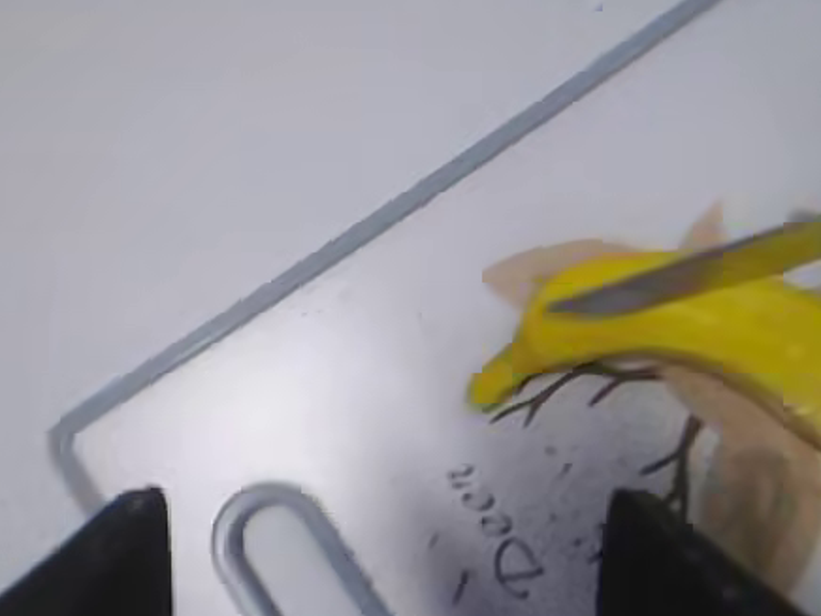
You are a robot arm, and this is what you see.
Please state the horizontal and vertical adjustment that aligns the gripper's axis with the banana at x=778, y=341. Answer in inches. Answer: Go 4.5 in to the right and 1.1 in down.
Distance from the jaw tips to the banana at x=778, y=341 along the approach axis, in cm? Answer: Estimated 14.7 cm.
